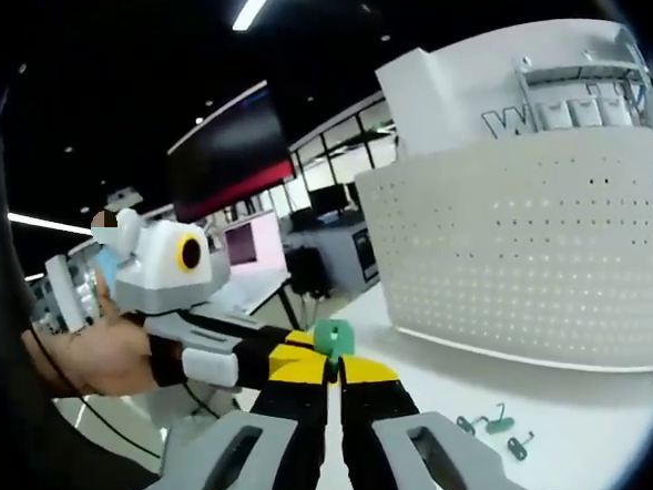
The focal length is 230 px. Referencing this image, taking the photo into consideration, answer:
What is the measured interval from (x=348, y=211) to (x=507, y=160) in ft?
10.315

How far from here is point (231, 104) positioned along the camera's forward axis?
2.090 ft

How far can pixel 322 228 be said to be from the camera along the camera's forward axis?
2754mm

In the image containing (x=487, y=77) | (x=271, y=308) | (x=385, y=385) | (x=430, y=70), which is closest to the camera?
(x=385, y=385)

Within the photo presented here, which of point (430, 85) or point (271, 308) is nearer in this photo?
point (430, 85)

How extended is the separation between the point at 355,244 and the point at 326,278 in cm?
68.3

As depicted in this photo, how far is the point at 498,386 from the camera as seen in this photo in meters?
0.256

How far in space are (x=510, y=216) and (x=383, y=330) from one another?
1.316 ft

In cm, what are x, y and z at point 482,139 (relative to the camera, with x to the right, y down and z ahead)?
(173.1, -119.2, 200.2)

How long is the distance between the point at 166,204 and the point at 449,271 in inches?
238.78

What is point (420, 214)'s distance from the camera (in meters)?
0.375

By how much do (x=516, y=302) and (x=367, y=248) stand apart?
229.8 cm

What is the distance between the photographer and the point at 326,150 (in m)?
4.584

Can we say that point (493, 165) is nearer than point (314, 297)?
Yes

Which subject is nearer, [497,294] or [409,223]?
[497,294]

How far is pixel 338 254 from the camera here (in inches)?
103.48

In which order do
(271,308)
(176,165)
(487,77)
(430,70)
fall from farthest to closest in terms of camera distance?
1. (271,308)
2. (430,70)
3. (487,77)
4. (176,165)

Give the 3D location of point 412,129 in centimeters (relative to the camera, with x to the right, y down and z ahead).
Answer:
(100.9, -137.1, 239.9)

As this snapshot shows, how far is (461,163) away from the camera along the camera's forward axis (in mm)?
285

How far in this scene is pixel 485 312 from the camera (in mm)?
327

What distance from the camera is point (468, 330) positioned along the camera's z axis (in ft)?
1.193

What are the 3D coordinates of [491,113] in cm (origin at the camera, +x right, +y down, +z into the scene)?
(178.2, -144.4, 178.7)

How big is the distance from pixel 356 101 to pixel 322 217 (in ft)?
7.155
